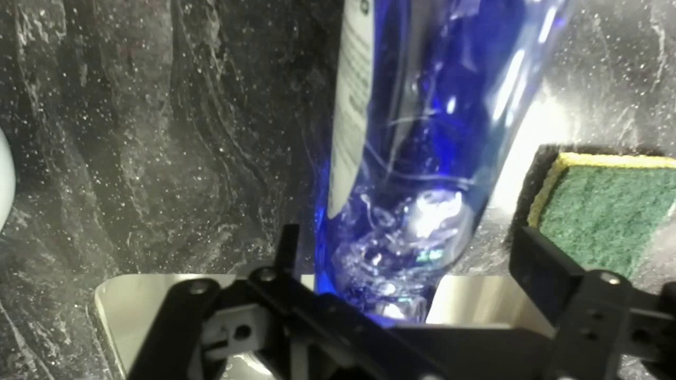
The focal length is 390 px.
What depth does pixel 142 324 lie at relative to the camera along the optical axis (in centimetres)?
29.1

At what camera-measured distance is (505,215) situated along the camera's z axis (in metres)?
0.244

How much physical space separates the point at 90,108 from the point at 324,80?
0.403 feet

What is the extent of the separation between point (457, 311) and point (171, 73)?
25.4cm

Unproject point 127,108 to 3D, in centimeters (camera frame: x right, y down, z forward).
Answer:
(-11.0, -4.3, 20.2)

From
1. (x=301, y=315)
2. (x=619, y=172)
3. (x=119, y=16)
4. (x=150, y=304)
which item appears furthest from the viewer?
(x=150, y=304)

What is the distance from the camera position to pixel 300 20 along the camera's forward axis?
0.601 ft

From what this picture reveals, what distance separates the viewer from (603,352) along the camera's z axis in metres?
0.078

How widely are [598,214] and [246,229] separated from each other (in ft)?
0.694

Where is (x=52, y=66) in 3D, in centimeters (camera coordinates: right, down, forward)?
(-14.0, -6.1, 19.0)

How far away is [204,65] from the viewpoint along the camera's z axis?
0.192 meters

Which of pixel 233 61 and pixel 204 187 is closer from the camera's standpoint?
pixel 233 61

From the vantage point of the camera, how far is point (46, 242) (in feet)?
0.799

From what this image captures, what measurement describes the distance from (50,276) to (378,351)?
0.269 metres

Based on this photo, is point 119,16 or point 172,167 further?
point 172,167

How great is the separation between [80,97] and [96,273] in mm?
122

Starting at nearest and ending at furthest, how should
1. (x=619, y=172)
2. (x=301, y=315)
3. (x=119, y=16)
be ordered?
(x=301, y=315)
(x=119, y=16)
(x=619, y=172)

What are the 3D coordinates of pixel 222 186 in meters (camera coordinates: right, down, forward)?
(-0.068, -0.003, 0.228)

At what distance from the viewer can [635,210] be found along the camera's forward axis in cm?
22.7

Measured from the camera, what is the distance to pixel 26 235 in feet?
0.790

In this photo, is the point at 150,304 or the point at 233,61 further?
the point at 150,304

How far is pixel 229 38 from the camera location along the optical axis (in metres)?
0.186

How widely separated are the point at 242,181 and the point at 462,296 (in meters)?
0.183
